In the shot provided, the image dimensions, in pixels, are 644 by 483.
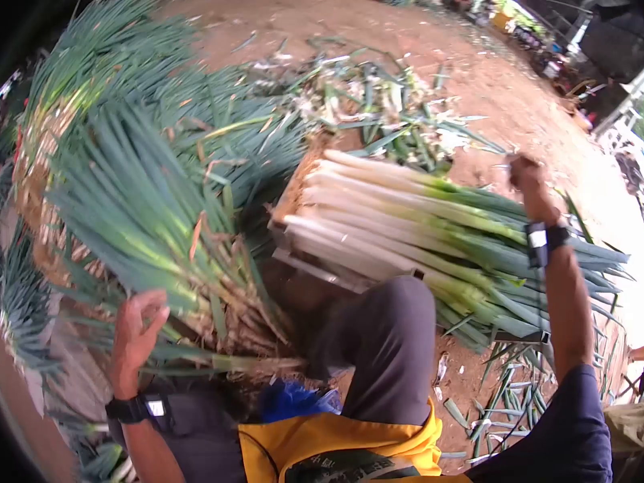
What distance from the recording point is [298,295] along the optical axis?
2.770 ft

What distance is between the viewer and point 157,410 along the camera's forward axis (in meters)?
0.209

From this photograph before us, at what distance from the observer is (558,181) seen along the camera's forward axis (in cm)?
112.4

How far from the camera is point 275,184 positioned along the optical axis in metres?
0.747

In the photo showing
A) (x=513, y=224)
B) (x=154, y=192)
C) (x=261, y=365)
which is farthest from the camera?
(x=261, y=365)

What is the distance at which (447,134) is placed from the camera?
1.034 meters

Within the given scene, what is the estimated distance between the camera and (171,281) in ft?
1.802

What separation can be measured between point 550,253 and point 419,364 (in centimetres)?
27.0

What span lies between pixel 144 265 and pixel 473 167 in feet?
4.453

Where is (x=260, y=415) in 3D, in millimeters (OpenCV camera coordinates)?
(-204, 553, 631)

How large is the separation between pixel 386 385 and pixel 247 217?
0.561 m

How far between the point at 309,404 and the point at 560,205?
5.848 feet

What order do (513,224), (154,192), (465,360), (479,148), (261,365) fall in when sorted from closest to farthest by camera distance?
(513,224)
(154,192)
(261,365)
(465,360)
(479,148)

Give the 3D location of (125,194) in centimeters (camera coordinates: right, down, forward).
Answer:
(-51.4, -12.2, 48.5)

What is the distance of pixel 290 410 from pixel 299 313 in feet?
1.133

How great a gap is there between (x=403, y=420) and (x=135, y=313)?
438 mm

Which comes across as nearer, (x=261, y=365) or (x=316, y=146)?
(x=316, y=146)

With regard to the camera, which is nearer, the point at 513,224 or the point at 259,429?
the point at 259,429

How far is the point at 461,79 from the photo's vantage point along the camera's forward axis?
1.446 metres

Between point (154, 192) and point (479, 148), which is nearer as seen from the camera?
point (154, 192)

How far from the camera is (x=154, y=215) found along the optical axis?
1.701 feet

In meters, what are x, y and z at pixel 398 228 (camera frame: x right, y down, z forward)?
(0.155, -0.027, 0.485)

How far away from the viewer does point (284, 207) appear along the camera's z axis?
20.86 inches
